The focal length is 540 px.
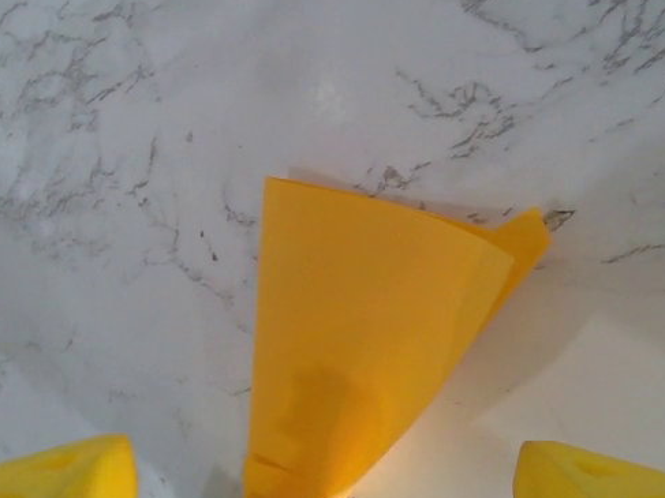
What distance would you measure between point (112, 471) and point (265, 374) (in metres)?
0.105

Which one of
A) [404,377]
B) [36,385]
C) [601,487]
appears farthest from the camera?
[36,385]

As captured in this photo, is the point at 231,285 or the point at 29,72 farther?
the point at 29,72

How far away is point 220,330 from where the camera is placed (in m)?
0.201

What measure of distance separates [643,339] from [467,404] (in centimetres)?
4.8

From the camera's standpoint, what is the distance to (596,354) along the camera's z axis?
0.125 m

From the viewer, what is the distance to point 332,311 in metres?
0.164

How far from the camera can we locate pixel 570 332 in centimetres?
12.8

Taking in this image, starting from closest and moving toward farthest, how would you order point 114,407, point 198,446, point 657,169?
point 657,169 < point 198,446 < point 114,407

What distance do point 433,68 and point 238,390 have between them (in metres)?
0.131

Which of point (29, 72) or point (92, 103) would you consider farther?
point (29, 72)

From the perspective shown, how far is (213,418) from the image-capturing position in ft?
0.690

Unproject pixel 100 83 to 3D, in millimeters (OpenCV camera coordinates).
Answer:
(-97, -69, 222)

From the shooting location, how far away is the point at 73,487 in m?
0.072

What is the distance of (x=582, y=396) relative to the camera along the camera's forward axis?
0.128 m

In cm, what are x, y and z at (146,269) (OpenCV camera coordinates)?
(-7.7, 0.9, 22.2)

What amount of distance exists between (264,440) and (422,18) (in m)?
0.147

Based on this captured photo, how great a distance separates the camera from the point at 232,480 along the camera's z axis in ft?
0.686

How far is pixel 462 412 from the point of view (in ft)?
0.482

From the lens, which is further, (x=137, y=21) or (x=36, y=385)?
(x=36, y=385)

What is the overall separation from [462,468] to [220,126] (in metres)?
0.133

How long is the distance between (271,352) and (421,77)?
102mm

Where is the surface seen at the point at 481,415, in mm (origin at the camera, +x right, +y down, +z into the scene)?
(40, 45, 144)
